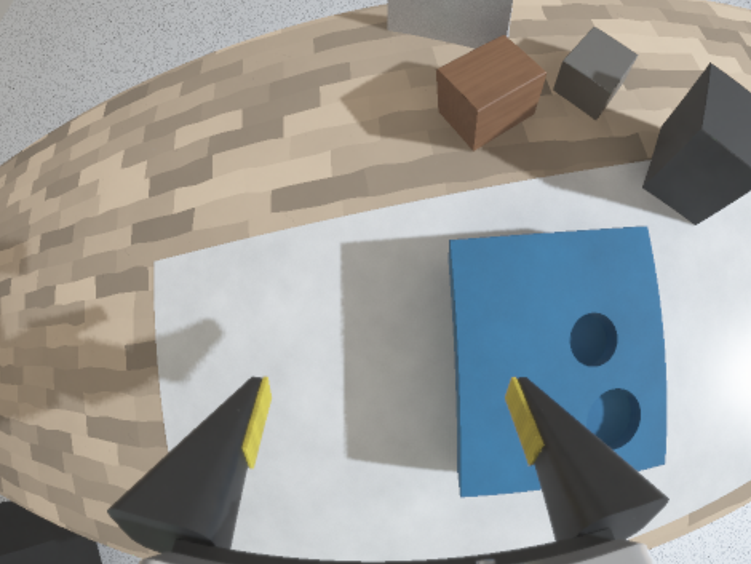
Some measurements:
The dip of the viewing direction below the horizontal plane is 76 deg.
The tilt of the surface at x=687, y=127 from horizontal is 90 deg.
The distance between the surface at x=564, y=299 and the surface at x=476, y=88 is 15cm.
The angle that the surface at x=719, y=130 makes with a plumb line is 89 deg.
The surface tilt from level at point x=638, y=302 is 0 deg.
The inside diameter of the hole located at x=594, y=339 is 3cm.
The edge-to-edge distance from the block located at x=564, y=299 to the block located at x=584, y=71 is 11cm.
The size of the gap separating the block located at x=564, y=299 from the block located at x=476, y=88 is 8cm.
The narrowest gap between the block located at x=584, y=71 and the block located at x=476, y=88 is 3cm.
